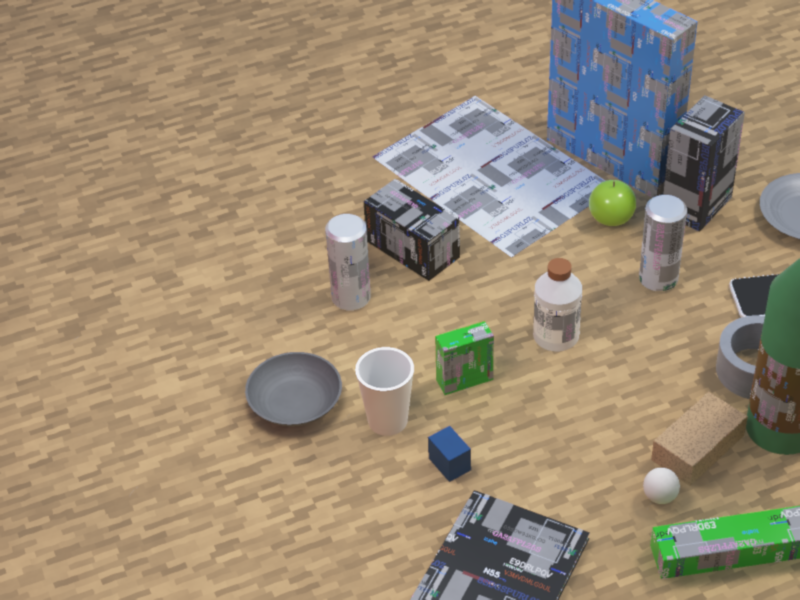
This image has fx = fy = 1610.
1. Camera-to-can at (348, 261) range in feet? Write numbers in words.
seven feet
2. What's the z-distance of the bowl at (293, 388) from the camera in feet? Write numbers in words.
seven feet
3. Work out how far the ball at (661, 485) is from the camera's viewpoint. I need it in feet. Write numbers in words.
six feet
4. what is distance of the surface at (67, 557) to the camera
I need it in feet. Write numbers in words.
six feet
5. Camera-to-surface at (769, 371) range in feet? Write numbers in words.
six feet
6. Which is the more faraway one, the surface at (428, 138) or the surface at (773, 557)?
the surface at (428, 138)
